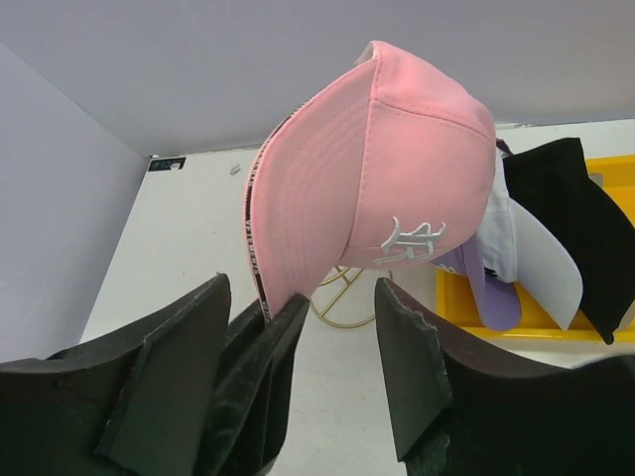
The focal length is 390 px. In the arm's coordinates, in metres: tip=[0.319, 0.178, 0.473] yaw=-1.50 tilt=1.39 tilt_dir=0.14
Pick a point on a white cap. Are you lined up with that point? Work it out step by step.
White cap: at (536, 268)
Going straight down, the gripper lands at: (435, 404)
Offset right in the image ≈ 0.138 m
Offset up in the image ≈ 0.120 m
Image right, in the arm's axes = (cos(yaw), sin(yaw)) = (cos(-1.50), sin(-1.50)) = (0.071, -0.997)
Image up, in the arm's axes = (-sin(yaw), cos(yaw)) = (0.997, 0.071)
Move = offset right * image right + offset up * image up = 0.138 * (0.071, -0.997) + 0.120 * (0.997, 0.071) = (0.129, -0.129) m
New position = tip + move = (0.319, 0.178) + (0.129, -0.129) = (0.448, 0.049) m
Distance to move = sqrt(0.129^2 + (-0.129)^2) = 0.182 m
Lined up (within 0.02 m)? 0.182 >= 0.02, so no
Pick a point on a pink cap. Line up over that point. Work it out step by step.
Pink cap: at (387, 169)
Going straight down, the gripper lands at: (435, 404)
Offset right in the image ≈ 0.029 m (measured parallel to the ground, though from here the point appears left of the landing spot)
Offset up in the image ≈ 0.087 m
Image right, in the arm's axes = (cos(yaw), sin(yaw)) = (cos(-1.50), sin(-1.50)) = (0.071, -0.997)
Image up, in the arm's axes = (-sin(yaw), cos(yaw)) = (0.997, 0.071)
Move = offset right * image right + offset up * image up = 0.029 * (0.071, -0.997) + 0.087 * (0.997, 0.071) = (0.089, -0.023) m
New position = tip + move = (0.319, 0.178) + (0.089, -0.023) = (0.408, 0.155) m
Distance to move = sqrt(0.089^2 + (-0.023)^2) = 0.092 m
Lined up already (within 0.02 m)? 0.092 >= 0.02, so no
